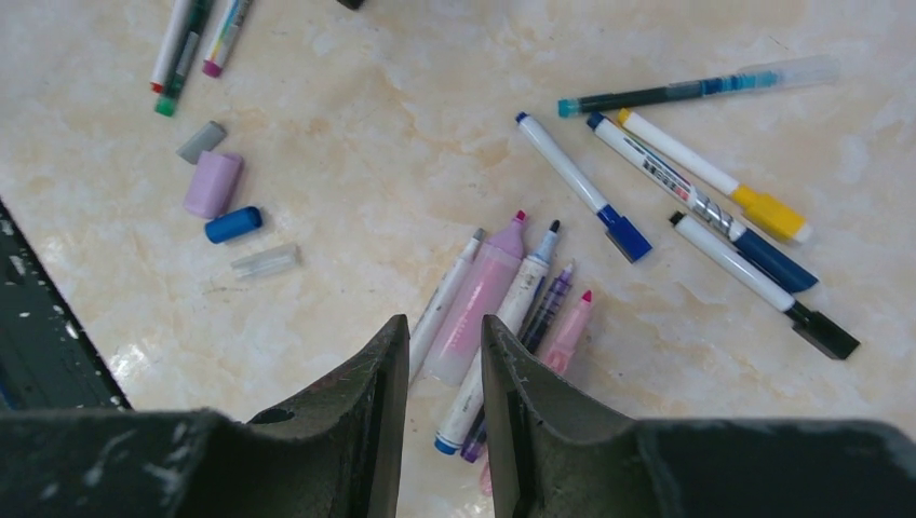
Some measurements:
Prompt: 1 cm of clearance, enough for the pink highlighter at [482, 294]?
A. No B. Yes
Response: A. No

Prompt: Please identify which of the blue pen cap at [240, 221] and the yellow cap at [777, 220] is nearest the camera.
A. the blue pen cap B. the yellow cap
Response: B. the yellow cap

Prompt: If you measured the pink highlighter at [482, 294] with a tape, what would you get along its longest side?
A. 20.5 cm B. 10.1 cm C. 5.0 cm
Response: B. 10.1 cm

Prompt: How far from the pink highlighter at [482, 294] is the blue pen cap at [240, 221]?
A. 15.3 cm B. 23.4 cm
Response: A. 15.3 cm

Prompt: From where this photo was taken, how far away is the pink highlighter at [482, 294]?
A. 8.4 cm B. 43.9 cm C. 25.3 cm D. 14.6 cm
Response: C. 25.3 cm

